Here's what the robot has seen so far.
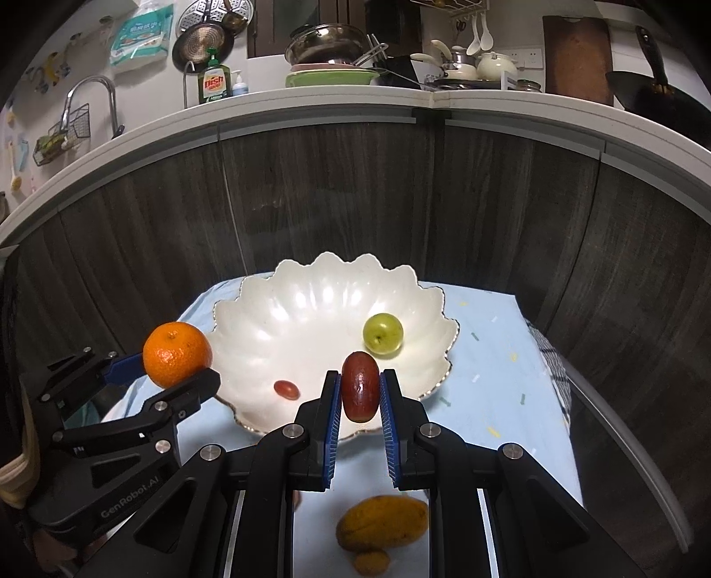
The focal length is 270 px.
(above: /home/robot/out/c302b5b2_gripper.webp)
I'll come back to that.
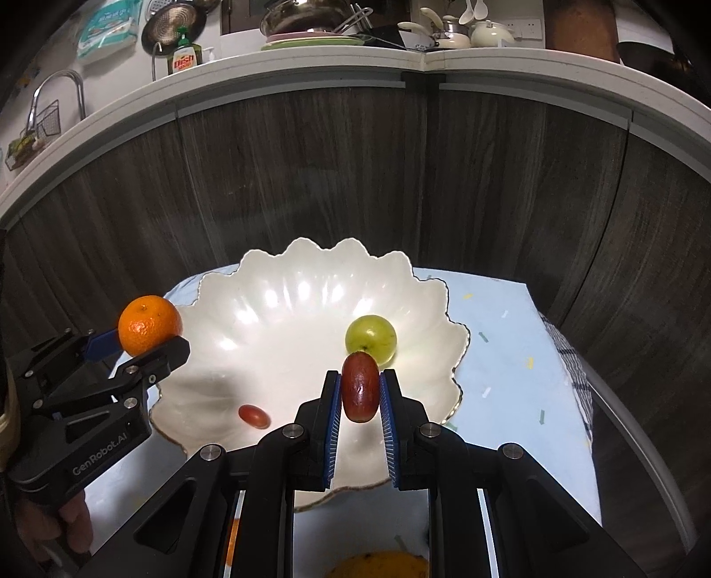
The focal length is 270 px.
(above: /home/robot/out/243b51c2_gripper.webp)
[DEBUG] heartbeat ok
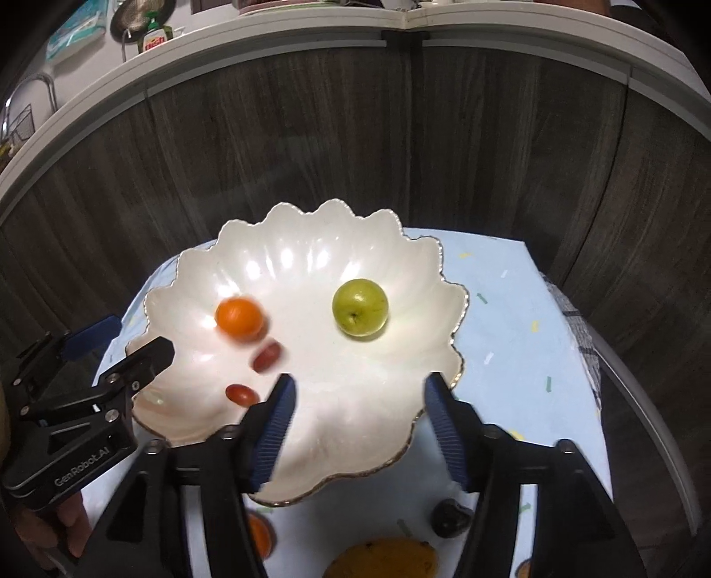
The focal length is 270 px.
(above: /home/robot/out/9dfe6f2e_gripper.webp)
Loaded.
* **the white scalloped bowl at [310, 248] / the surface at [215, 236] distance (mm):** 253
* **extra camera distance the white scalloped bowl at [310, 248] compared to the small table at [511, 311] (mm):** 44
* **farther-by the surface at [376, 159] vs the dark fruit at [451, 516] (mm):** 353
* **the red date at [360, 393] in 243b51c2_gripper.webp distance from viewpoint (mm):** 113
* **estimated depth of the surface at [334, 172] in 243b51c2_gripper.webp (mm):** 449
